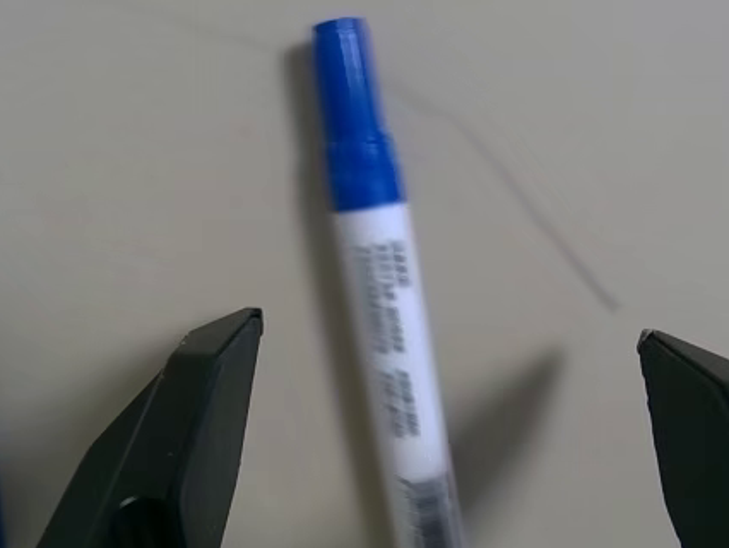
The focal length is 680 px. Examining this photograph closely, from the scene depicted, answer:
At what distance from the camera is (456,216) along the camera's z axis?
14.4 cm

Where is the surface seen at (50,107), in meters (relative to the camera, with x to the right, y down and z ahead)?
(-0.060, -0.032, 0.133)

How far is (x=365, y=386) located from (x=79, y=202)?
6.9cm

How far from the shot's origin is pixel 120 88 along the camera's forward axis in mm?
132

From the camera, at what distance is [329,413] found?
0.483ft

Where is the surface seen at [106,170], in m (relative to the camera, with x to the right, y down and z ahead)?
(-0.049, -0.020, 0.133)

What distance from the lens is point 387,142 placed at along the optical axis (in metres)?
0.137

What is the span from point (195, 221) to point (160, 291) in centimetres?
1.6

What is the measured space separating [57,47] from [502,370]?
111 mm

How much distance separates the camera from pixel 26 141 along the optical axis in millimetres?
135

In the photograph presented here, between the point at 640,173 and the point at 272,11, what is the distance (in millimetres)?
86

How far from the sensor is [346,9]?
136 millimetres

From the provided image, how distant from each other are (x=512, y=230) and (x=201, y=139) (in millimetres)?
67

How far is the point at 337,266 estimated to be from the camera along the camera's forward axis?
14.4 centimetres

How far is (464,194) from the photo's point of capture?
0.144 metres

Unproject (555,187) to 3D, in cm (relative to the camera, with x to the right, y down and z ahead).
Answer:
(4.2, -1.9, 14.7)

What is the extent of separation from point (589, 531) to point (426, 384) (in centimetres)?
6.2

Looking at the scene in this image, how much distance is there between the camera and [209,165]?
13.6cm
